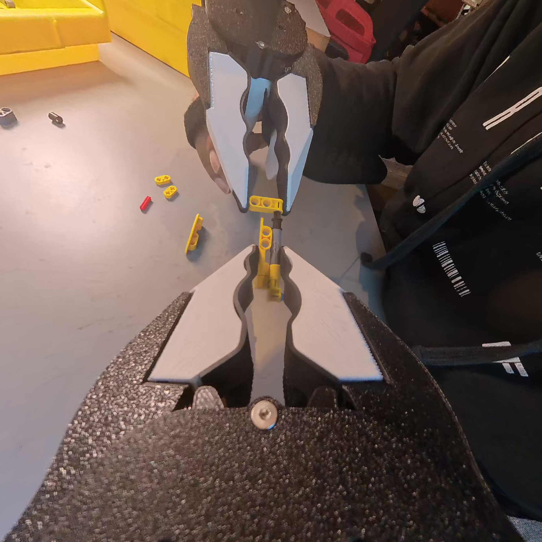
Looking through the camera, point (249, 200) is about 14.8 cm away.
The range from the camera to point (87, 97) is 25.9 cm.
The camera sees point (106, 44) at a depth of 32.5 cm.
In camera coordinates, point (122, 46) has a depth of 33.8 cm.
